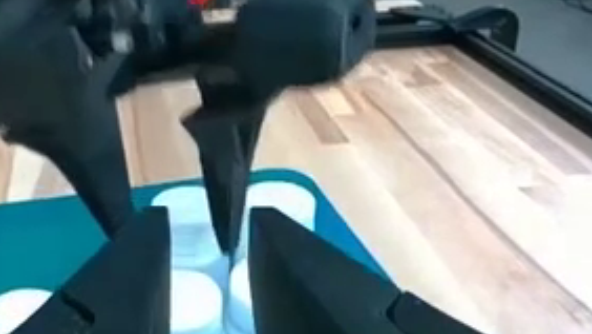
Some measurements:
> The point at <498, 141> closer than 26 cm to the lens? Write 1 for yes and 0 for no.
0
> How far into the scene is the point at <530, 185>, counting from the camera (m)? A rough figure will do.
0.52 m
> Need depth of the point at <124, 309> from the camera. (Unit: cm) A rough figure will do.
7 cm
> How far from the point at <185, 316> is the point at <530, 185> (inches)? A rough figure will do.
13 in
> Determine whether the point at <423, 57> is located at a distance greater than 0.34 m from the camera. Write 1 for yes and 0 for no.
1
